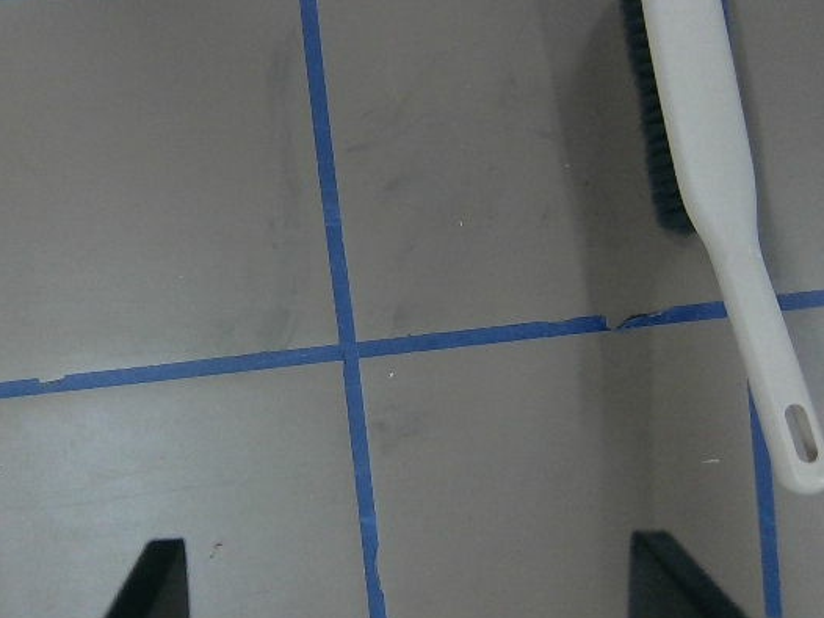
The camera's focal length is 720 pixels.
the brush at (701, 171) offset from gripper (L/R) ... 6.6 in right.
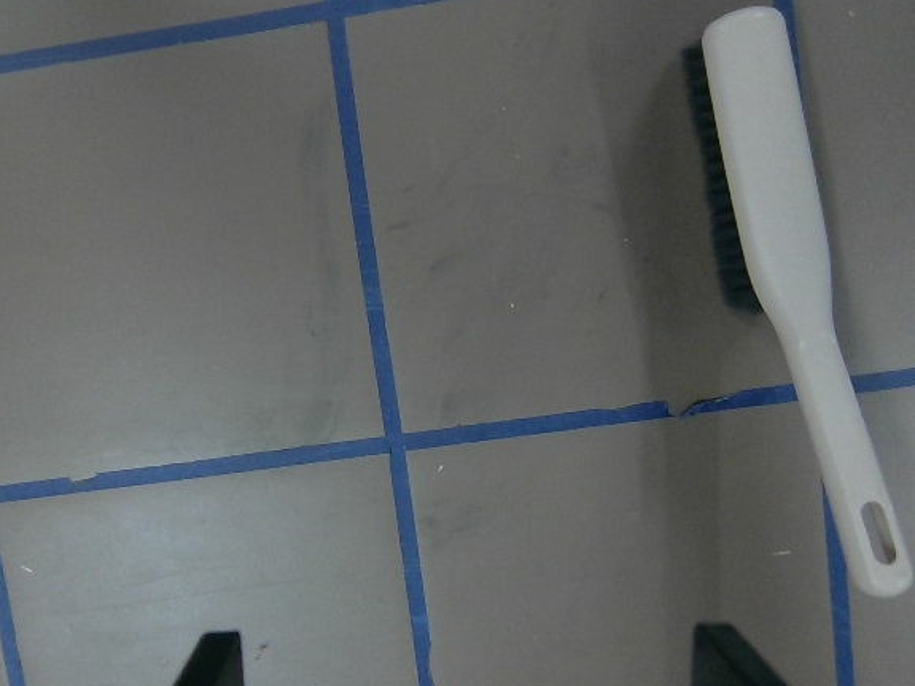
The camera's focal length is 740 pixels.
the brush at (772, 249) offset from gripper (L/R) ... 6.3 in right.
